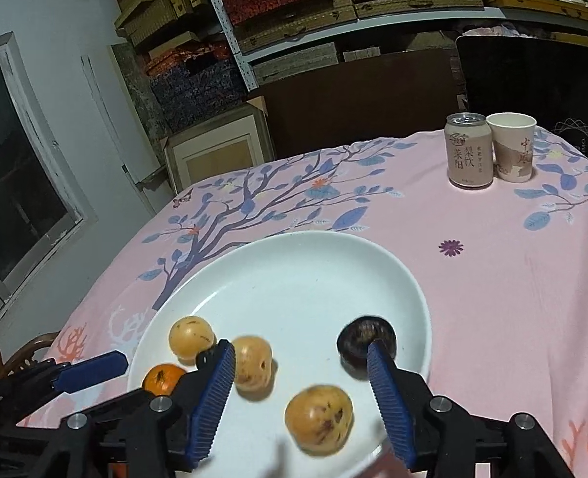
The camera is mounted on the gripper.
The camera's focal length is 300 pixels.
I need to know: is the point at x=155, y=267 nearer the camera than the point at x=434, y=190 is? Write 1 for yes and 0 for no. 0
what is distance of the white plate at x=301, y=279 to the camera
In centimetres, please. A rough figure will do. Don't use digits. Twenty-nine centimetres.
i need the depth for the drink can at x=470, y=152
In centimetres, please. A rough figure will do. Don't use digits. Thirty-two centimetres.
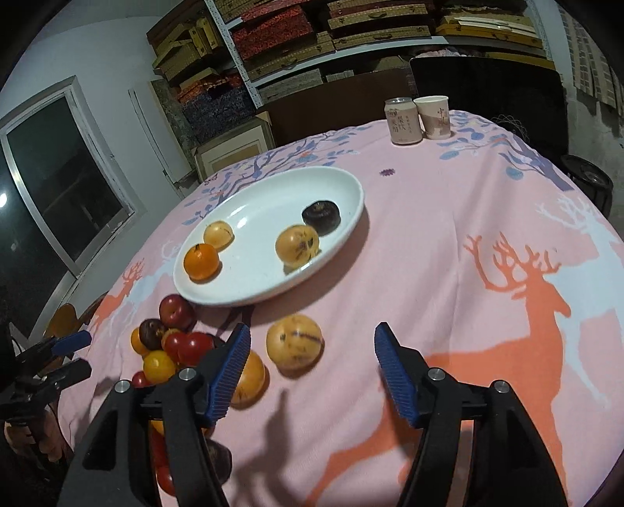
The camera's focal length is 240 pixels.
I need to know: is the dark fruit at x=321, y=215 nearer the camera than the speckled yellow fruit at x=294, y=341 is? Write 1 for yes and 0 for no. 0
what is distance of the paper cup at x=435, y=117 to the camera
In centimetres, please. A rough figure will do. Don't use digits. Thirty-five centimetres.
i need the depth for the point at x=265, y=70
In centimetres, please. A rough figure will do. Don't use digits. One hundred three centimetres.
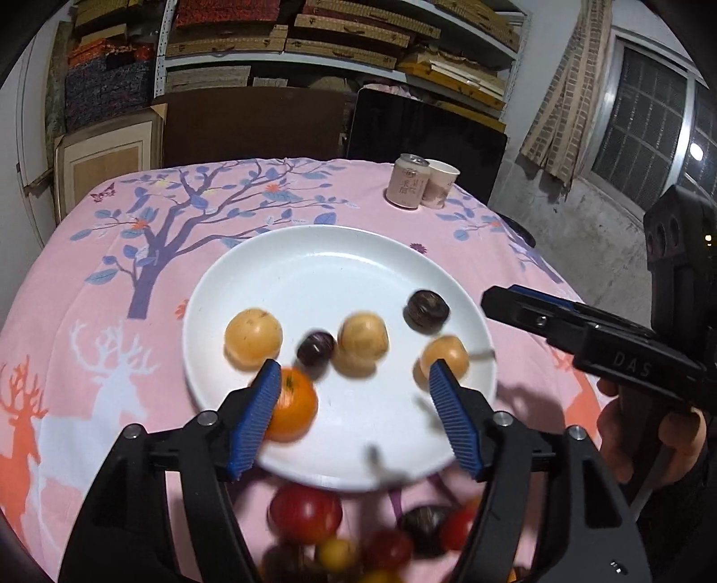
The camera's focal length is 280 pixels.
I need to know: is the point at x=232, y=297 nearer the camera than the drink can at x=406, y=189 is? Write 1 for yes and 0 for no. 1
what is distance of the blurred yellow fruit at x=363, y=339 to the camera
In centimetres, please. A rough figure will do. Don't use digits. Nineteen centimetres.
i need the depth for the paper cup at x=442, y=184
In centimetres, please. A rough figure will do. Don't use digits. Forty-seven centimetres.
